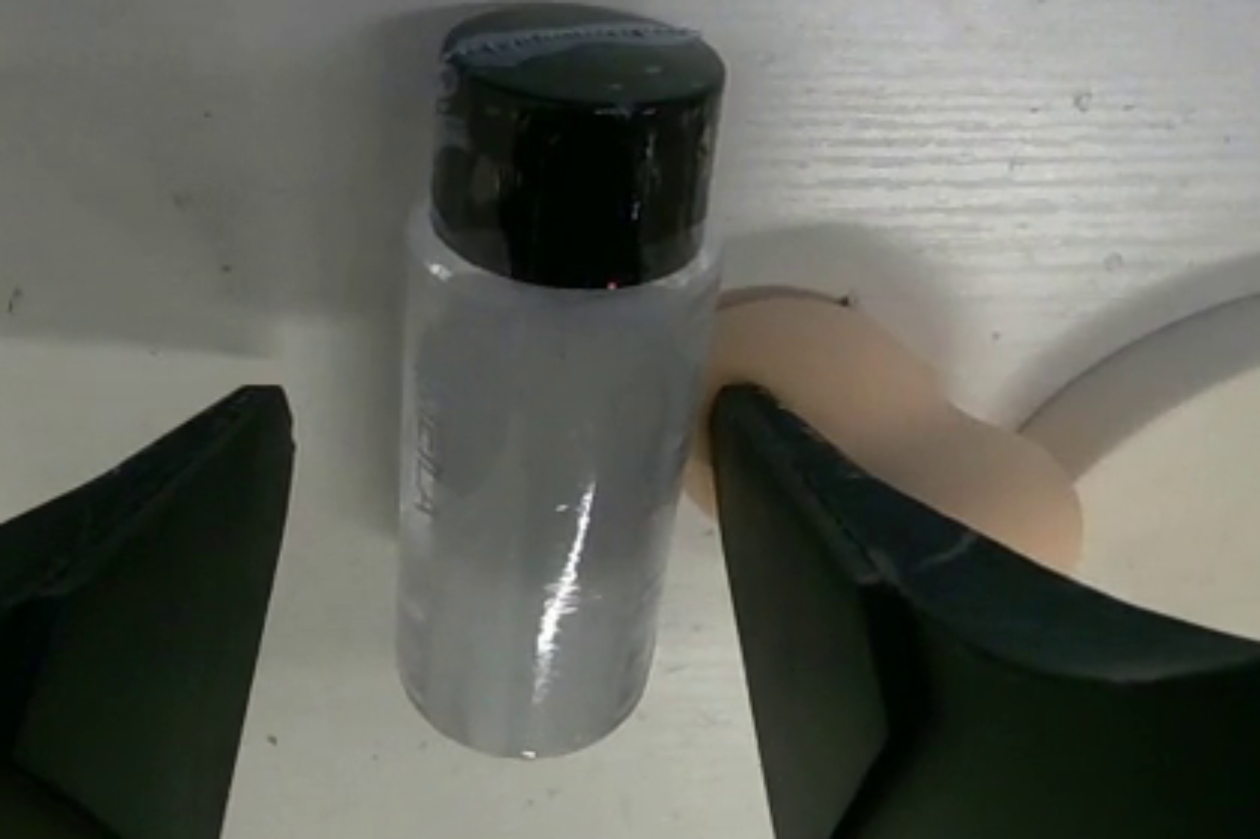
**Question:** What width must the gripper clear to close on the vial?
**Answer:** ~3 cm

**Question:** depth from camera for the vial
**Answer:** ~11 cm

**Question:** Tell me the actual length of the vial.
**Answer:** ~9 cm

